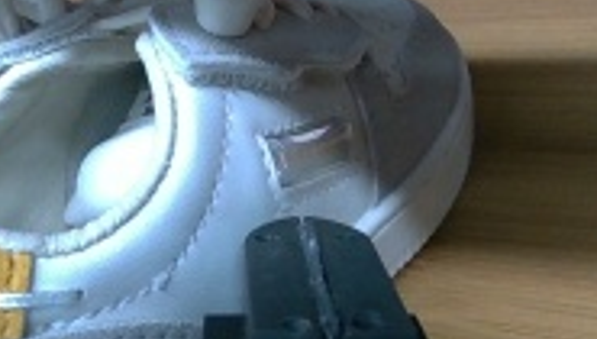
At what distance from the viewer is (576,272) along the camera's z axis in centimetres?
14.3

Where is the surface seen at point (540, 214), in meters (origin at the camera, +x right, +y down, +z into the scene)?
(0.052, 0.010, 0.156)

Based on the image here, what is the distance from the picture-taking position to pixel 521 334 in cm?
13.4

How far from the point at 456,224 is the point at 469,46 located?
0.073 metres

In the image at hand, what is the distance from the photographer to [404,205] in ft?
0.461

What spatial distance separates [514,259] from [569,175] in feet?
0.092

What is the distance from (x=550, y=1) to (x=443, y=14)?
0.031 metres

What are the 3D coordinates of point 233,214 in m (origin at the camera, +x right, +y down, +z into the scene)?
(-0.010, 0.007, 0.110)

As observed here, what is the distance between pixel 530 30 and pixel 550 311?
0.338ft

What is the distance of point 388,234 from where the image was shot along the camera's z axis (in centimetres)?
13.5

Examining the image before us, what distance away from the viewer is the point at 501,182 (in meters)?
0.167

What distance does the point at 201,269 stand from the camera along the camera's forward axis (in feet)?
0.344

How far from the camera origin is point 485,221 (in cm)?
15.8

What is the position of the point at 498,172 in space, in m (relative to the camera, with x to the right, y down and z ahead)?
(0.046, 0.001, 0.170)

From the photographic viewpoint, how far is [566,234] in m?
0.151

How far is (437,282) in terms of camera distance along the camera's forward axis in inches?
5.77
